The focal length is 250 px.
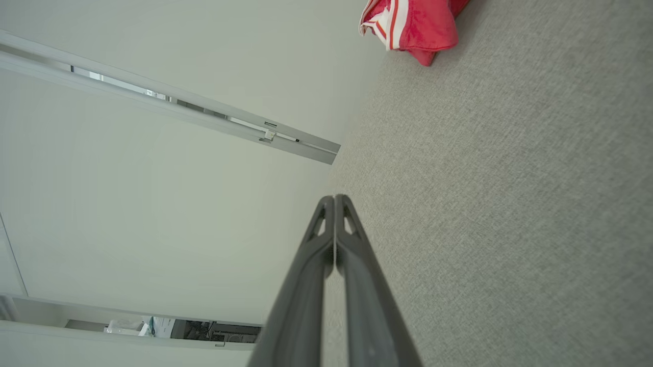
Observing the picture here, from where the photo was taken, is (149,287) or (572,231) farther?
(149,287)

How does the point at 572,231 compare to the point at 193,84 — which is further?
the point at 193,84

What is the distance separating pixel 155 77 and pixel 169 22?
0.142 meters

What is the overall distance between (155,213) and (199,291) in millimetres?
441

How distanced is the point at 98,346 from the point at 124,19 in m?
1.129

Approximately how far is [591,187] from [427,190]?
10.4cm

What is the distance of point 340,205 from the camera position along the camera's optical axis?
0.315ft

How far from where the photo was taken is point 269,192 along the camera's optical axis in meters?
0.869

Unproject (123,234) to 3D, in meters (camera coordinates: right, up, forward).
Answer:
(-0.723, -0.186, 0.890)

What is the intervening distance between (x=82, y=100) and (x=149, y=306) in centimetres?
92.4

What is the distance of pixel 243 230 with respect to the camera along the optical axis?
0.944 meters

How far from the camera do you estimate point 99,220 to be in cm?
84.8

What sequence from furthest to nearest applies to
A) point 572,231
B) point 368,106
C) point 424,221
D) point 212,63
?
1. point 212,63
2. point 368,106
3. point 424,221
4. point 572,231

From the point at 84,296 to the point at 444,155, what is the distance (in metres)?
1.494

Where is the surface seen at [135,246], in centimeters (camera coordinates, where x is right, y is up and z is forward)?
(-70.5, -24.1, 92.7)

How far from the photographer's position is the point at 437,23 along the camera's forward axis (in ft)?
0.670

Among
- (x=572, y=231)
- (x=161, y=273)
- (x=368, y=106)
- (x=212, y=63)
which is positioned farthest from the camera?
(x=161, y=273)

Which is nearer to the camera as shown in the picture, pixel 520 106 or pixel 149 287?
pixel 520 106

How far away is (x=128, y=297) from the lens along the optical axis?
3.508 ft

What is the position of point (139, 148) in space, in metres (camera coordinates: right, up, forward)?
(-0.547, 0.102, 0.733)

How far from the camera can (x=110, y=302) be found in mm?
1071

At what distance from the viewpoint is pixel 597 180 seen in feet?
0.371

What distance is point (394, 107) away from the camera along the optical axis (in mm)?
299
